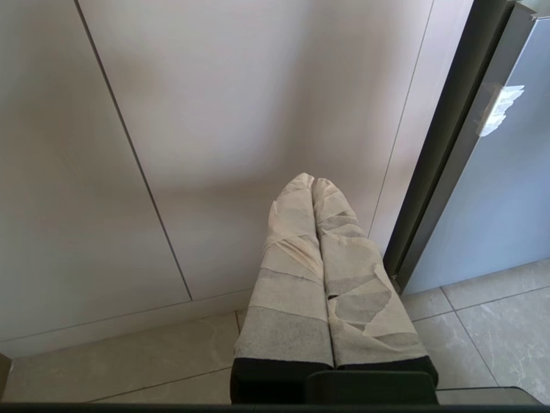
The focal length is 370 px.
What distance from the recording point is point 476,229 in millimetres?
854

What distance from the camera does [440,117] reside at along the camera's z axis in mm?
703

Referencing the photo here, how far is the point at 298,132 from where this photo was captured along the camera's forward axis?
613mm

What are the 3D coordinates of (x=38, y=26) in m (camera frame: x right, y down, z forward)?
(-0.257, -0.195, 0.409)

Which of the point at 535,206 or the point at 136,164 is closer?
the point at 136,164

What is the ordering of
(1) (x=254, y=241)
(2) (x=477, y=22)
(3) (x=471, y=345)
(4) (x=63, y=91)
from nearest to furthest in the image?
1. (4) (x=63, y=91)
2. (2) (x=477, y=22)
3. (1) (x=254, y=241)
4. (3) (x=471, y=345)

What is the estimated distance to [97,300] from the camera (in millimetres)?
823

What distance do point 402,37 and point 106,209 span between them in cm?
53.3

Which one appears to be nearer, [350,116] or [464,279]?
[350,116]

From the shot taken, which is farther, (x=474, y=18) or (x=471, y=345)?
(x=471, y=345)

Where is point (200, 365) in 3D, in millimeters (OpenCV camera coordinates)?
(-190, 399, 942)

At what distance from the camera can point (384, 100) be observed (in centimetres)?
61.1

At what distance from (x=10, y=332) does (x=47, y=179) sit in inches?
19.40

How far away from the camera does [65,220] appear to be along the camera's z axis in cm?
62.5

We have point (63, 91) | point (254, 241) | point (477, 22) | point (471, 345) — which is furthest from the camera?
point (471, 345)

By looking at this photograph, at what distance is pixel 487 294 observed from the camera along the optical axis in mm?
1064

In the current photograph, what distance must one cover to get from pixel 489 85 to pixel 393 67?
15.1 cm

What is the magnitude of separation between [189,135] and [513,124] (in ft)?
1.720

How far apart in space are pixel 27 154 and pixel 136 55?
215 mm

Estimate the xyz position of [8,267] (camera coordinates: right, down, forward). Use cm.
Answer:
(-48.1, 11.0, 67.5)

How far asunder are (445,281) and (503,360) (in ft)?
0.765

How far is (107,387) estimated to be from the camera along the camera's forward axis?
90.5 centimetres

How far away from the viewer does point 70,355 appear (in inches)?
37.42
